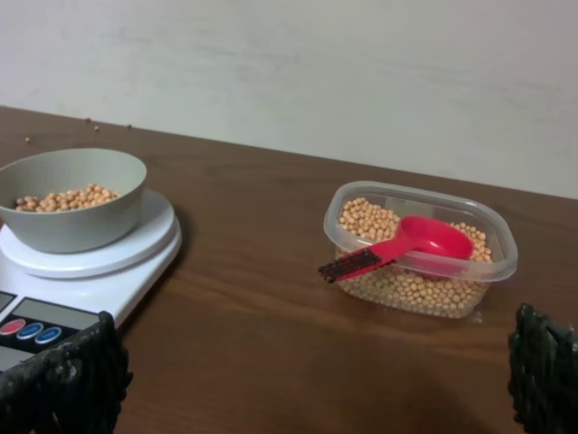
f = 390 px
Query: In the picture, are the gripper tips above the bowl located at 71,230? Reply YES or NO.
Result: NO
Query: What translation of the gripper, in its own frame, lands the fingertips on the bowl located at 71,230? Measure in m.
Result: Left by 0.181 m, down by 0.061 m, forward by 0.187 m
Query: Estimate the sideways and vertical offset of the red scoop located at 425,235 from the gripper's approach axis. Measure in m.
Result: Right by 0.099 m, down by 0.088 m
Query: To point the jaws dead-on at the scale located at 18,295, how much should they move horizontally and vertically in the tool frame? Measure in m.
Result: Left by 0.224 m, down by 0.108 m
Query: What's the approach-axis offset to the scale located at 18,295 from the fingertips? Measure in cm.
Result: 16.9 cm
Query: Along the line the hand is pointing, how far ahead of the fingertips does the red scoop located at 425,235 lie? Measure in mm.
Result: 233 mm
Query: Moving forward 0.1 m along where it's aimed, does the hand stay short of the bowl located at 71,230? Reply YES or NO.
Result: YES
